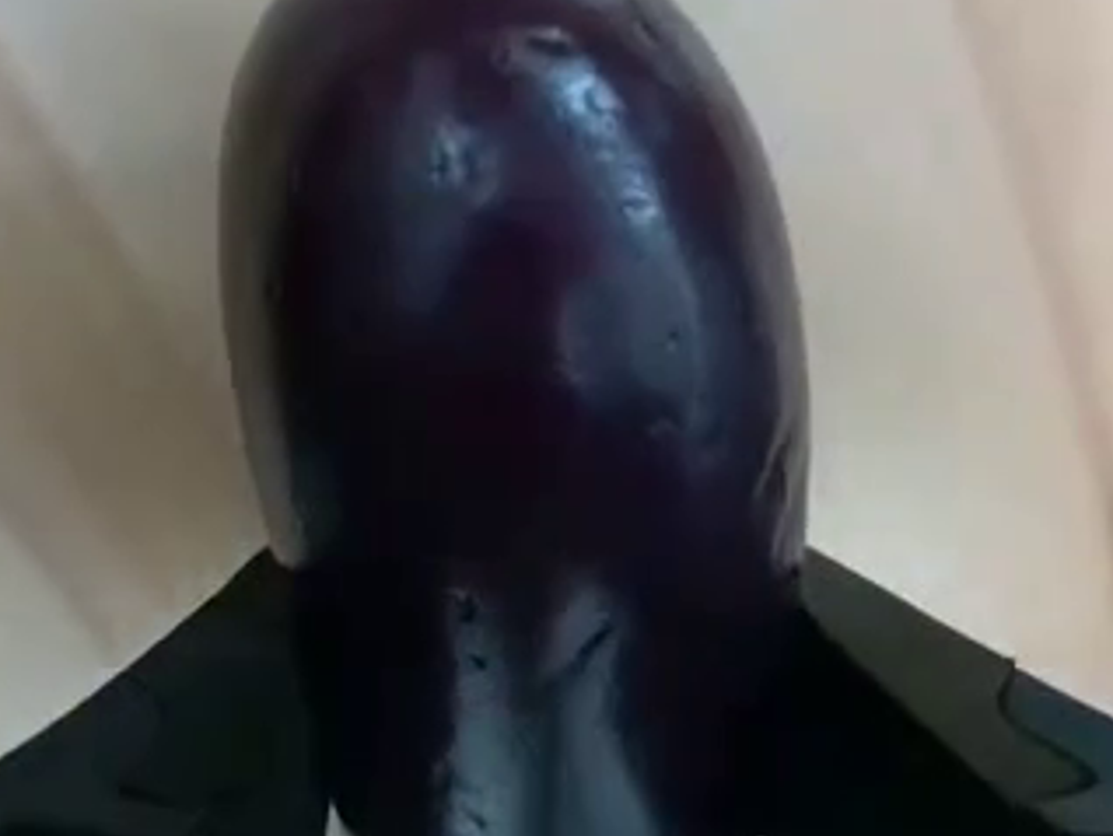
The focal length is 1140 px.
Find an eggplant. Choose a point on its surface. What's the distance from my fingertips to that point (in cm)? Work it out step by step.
Where the fingertips would meet: pixel (555, 588), depth ≈ 10.9 cm
Eggplant: pixel (512, 285), depth ≈ 6.9 cm
Ahead = object depth − fingertip depth = 6.9 − 10.9 = -4.0 cm
Right of the fingertips ≈ -0.6 cm
Down from the fingertips ≈ -2.5 cm
Straight-line distance = √(ahead² + right² + down²) = √((-4.0)² + (-0.6)² + (-2.5)²) = 4.8 cm
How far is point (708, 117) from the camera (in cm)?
7.3
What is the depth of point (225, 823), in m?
0.063
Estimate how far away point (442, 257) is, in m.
0.069
